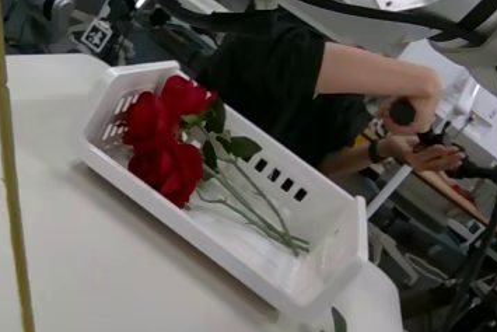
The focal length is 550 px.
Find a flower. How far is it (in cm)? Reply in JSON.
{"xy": [177, 174], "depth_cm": 64.7}
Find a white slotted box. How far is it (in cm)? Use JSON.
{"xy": [318, 210], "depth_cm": 82.0}
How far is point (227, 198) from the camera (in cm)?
82.4
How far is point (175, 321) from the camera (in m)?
0.53
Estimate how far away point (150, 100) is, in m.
0.70
